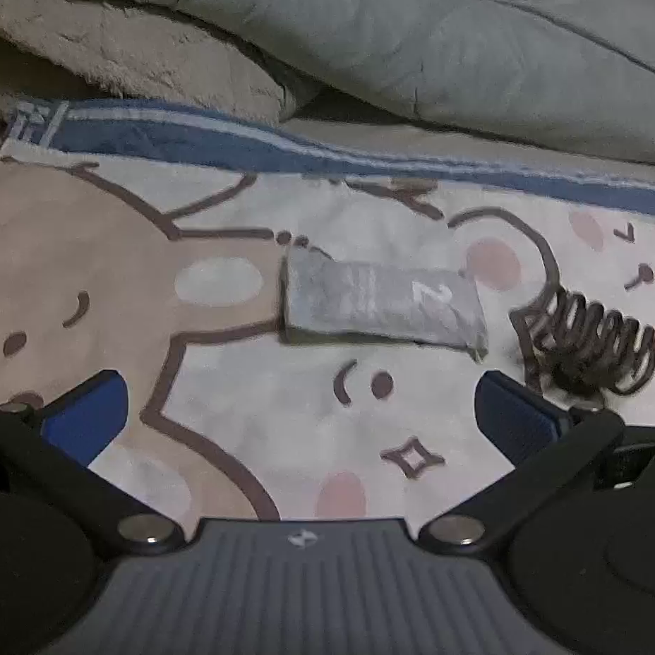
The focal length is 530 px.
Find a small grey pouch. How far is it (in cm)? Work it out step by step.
Pixel: (331, 296)
Edges: (285, 286), (484, 318)
Apparent size = sqrt((484 - 285)**2 + (318 - 286)**2) = 202 px
Actual size ~ 14.2 cm
Depth = focal length * actual size / apparent size = 530 * 14.2 / 202 = 37.3 cm
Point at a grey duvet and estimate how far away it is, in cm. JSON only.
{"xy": [437, 13], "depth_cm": 57.1}
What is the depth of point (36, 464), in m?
0.073
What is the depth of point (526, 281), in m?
0.384
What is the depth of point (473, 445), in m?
0.293
